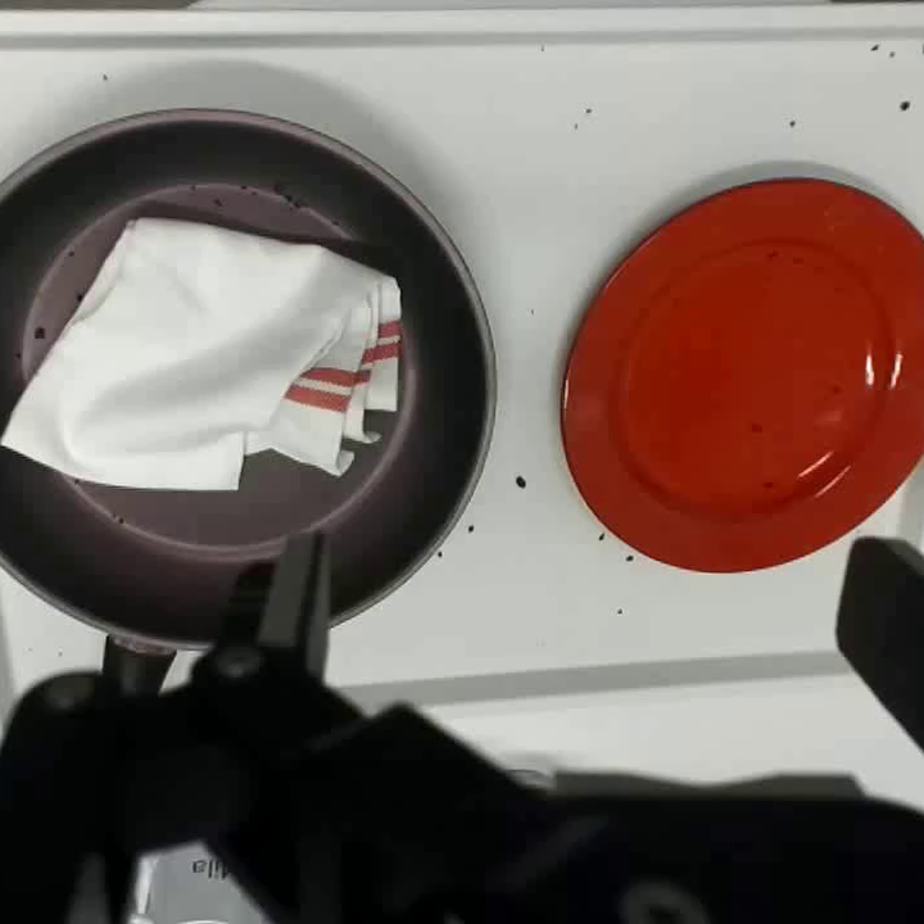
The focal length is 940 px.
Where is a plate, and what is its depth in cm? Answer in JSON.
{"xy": [756, 399], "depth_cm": 61.2}
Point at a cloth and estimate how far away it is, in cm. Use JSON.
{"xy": [185, 361], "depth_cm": 53.9}
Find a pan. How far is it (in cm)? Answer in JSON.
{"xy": [196, 524], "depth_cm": 59.5}
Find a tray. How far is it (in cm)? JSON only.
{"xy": [533, 194], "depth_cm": 55.2}
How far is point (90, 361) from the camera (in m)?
0.53
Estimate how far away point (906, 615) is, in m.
0.14
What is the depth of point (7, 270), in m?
0.51
